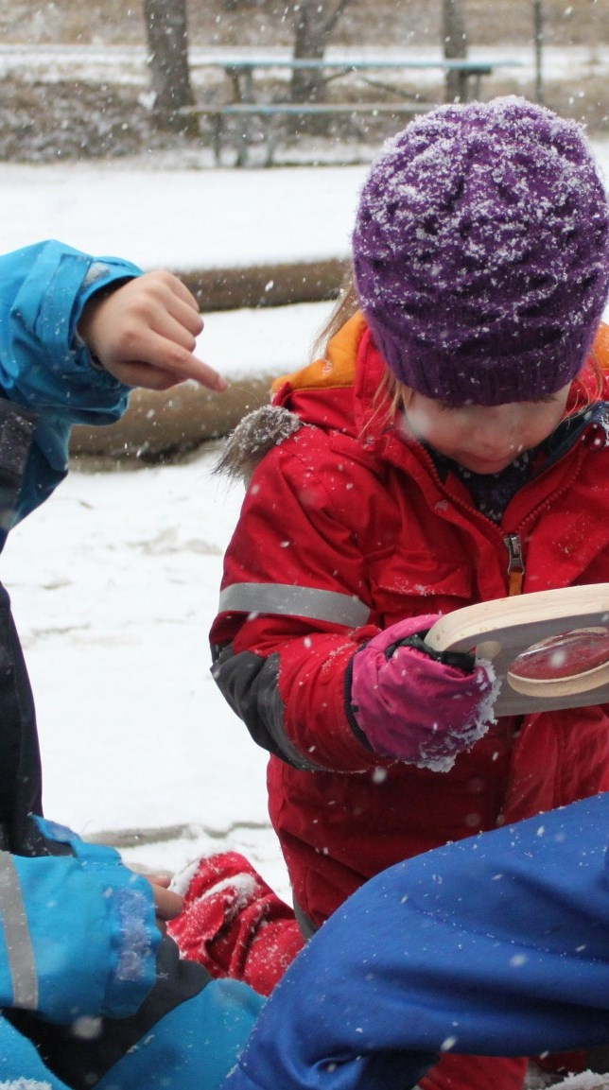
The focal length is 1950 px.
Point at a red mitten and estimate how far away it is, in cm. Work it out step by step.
Location: (234, 923)
Endpoints: (187, 867), (281, 976)
Size in the image = √((281 - 187)² + (976 - 867)²) = 144 px
Real size ≈ 13.2 cm
Distance from the camera = focal length · real size / size in the image = 1950 · 13.2 / 144 = 178.8 cm
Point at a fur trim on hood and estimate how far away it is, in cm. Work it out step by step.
Location: (255, 441)
Endpoints: (217, 473), (287, 408)
Size in the image = √((287 - 217)² + (473 - 408)²) = 96 px
Real size ≈ 7.7 cm
Distance from the camera = focal length · real size / size in the image = 1950 · 7.7 / 96 = 156.4 cm
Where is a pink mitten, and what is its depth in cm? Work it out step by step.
Location: (420, 697)
Endpoints: (357, 650), (477, 739)
Size in the image = √((477 - 357)² + (739 - 650)²) = 149 px
Real size ≈ 10.5 cm
Distance from the camera = focal length · real size / size in the image = 1950 · 10.5 / 149 = 137.4 cm
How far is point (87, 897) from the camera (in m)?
1.28
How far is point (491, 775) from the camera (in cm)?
159.4
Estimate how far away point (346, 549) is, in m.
1.55
